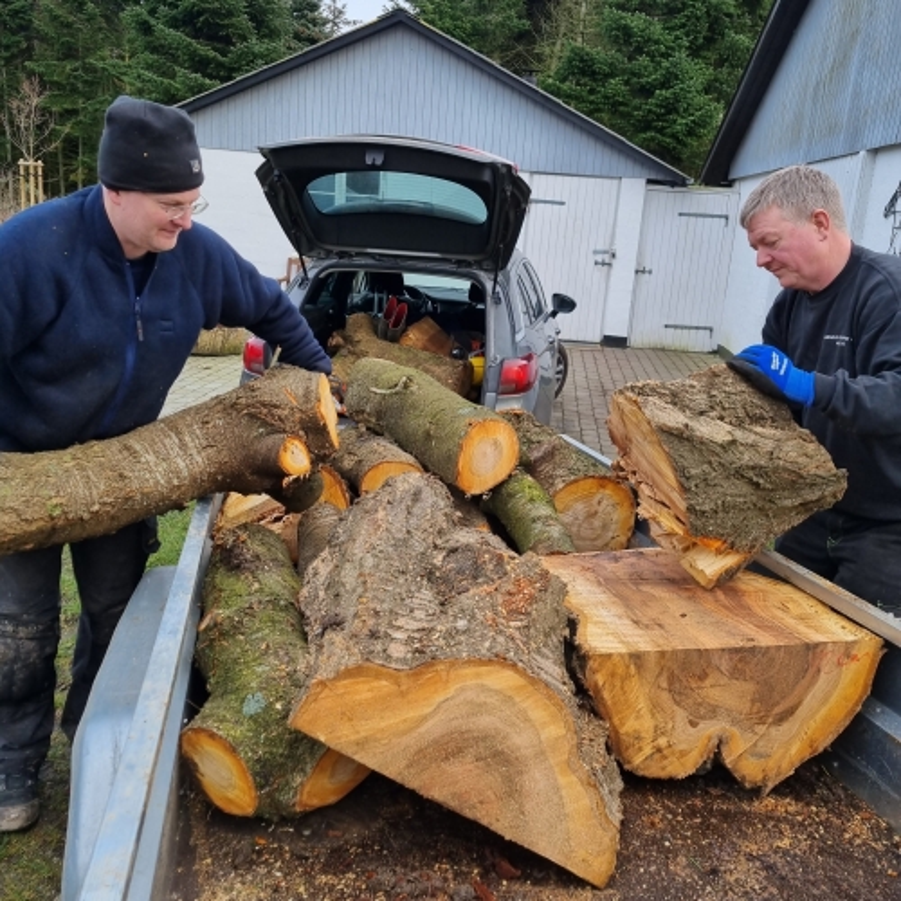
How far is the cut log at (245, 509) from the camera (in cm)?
336.9
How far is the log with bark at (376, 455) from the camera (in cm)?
354.1
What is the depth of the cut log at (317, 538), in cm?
310.4
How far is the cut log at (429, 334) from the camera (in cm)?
537.1
